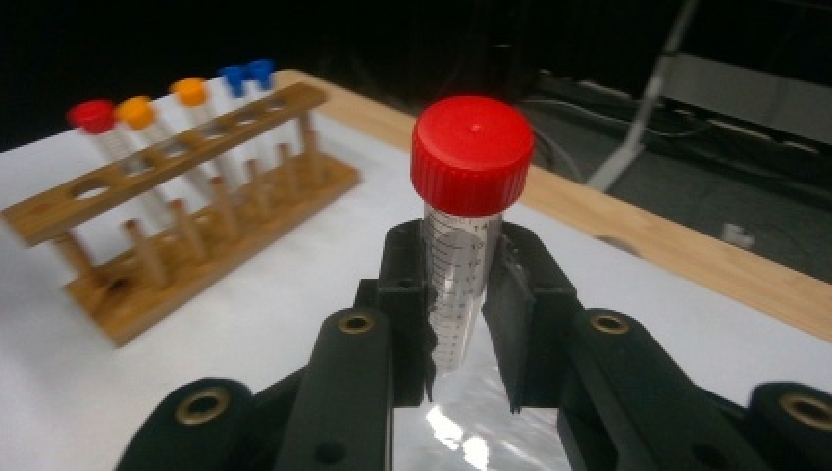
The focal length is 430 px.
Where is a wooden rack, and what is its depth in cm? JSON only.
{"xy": [128, 289], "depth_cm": 29.9}
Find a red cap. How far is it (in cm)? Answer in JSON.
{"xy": [91, 116], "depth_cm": 24.4}
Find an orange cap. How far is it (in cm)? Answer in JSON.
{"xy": [134, 112], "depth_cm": 26.6}
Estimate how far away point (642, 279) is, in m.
0.338
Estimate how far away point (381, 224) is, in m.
0.378
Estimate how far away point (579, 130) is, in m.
1.770
